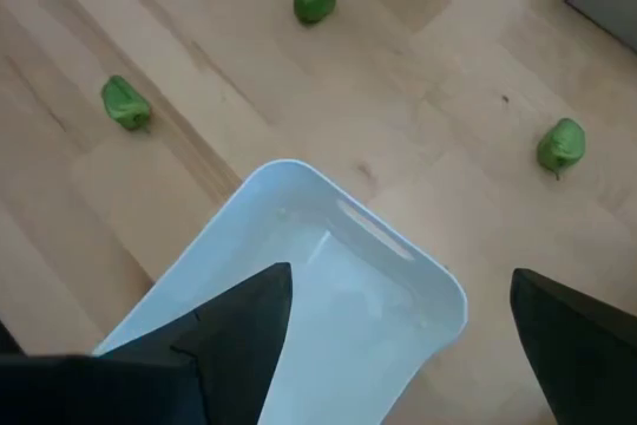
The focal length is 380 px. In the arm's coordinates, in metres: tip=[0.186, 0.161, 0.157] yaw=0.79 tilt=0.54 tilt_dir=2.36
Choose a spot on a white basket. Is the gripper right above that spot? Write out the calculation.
White basket: at (380, 302)
Spot straight below the gripper: (384, 282)
Gap right in the picture ≈ -0.004 m
Gap up in the picture ≈ -0.015 m
Picture right, in the arm's axes = (cos(yaw), sin(yaw)) = (cos(0.79), sin(0.79)) = (0.704, 0.710)
Picture up, in the arm's axes = (-sin(yaw), cos(yaw)) = (-0.710, 0.704)
Move = gap right * picture right + gap up * picture up = -0.004 * (0.704, 0.710) + (-0.015) * (-0.710, 0.704) = (0.008, -0.013) m
New position = tip + move = (0.186, 0.161) + (0.008, -0.013) = (0.194, 0.148) m
Length of the move = sqrt(0.008^2 + (-0.013)^2) = 0.015 m
Lined up (within 0.02 m)? 0.015 < 0.02, so yes
